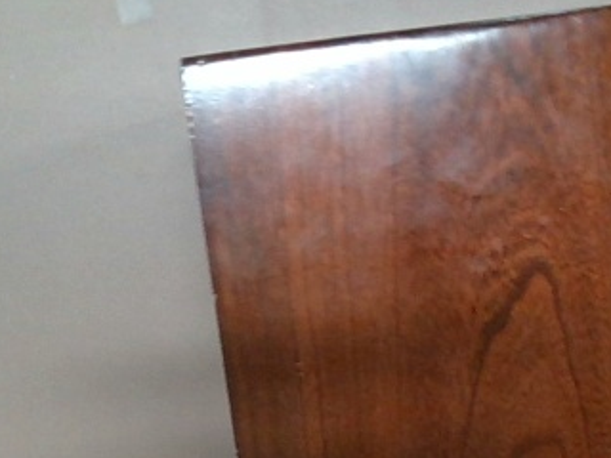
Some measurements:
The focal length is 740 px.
Q1. What's the depth to point (x=564, y=247)?
A1. 14.1 in

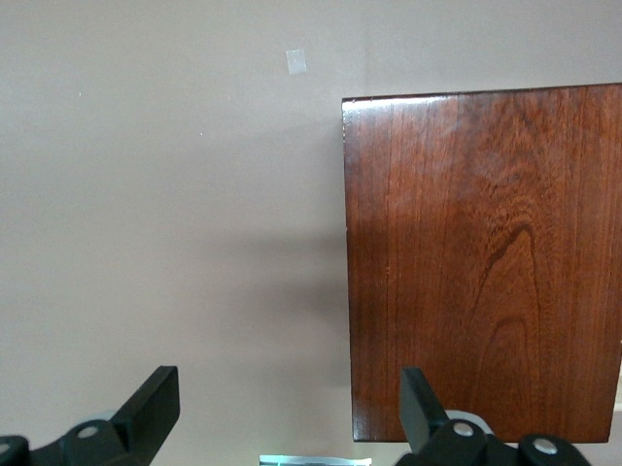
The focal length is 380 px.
Q2. What's the depth to point (x=308, y=126)?
A2. 20.6 in

